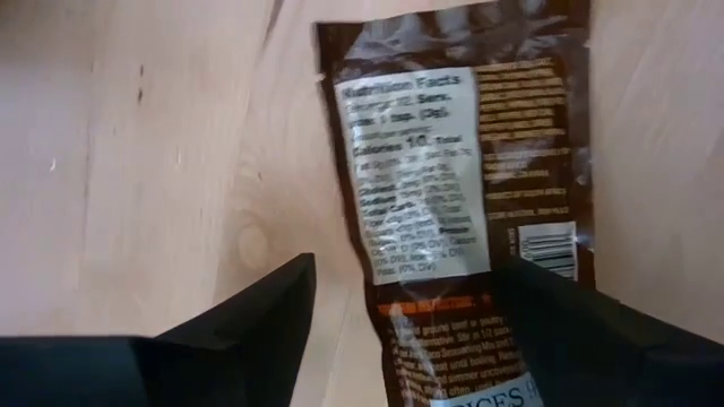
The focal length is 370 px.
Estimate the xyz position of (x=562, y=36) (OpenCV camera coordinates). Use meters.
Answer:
(0.057, -0.049, 0.104)

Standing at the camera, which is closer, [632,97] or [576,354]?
[576,354]

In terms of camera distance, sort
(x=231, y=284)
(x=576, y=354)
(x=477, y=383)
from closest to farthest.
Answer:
(x=576, y=354) → (x=477, y=383) → (x=231, y=284)

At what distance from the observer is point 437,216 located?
10.6cm

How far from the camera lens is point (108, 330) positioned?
0.432ft

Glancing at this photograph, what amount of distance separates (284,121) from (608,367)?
0.101 m

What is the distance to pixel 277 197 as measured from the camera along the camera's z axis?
119 millimetres

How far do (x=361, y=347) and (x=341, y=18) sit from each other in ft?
0.351

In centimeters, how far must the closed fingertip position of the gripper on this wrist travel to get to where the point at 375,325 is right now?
1.8

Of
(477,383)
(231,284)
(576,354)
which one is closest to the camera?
(576,354)

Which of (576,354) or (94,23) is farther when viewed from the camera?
(94,23)

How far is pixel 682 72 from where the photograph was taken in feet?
0.351

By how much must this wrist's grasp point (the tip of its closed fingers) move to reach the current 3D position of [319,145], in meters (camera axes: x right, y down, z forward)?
(-0.024, -0.038, 0.005)

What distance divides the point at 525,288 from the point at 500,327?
0.054 ft

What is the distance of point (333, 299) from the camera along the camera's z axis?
125 mm

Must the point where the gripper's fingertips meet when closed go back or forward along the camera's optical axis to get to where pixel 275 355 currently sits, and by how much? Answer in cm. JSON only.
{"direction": "back", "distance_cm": 3.6}

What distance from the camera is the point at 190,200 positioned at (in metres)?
0.120

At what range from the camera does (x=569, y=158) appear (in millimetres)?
109

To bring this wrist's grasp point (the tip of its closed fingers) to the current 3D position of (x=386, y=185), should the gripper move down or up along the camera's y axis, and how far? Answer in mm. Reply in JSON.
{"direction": "up", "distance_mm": 25}

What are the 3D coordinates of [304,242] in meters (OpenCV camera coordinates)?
(-0.020, 0.012, 0.122)

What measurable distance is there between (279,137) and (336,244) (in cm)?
3.9

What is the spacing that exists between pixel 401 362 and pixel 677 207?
100 millimetres

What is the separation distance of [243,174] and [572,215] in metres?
0.103

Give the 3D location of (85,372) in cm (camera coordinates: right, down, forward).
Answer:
(-2.7, 1.6, 3.5)

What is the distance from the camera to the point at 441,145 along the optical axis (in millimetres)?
107

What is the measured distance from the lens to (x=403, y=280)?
10.5 cm

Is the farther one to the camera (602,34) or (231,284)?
(231,284)
